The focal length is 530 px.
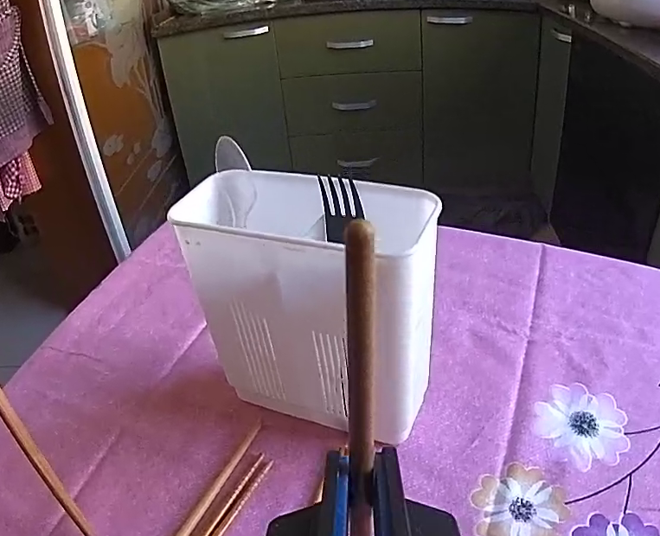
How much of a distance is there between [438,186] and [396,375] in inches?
69.27

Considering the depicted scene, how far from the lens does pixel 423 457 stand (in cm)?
32.5

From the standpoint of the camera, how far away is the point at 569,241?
1.555m

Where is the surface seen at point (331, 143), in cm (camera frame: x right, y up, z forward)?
(0.4, 44.6, 188.0)

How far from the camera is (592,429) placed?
324mm

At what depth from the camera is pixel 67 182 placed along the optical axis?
1339 millimetres

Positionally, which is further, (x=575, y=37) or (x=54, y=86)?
(x=575, y=37)

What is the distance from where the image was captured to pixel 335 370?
1.007 ft

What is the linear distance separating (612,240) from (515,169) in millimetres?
744

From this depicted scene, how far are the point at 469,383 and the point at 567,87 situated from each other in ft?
4.425

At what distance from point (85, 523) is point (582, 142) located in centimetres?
147.5

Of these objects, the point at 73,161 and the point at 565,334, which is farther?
the point at 73,161

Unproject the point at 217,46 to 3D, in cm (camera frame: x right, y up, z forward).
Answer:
(-37.6, 75.2, 165.8)

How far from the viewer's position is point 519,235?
1784mm

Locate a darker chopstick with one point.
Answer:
(359, 325)

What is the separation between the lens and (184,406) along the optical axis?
15.02 inches

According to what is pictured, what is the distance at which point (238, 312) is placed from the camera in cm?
31.2

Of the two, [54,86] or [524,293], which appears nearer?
[524,293]
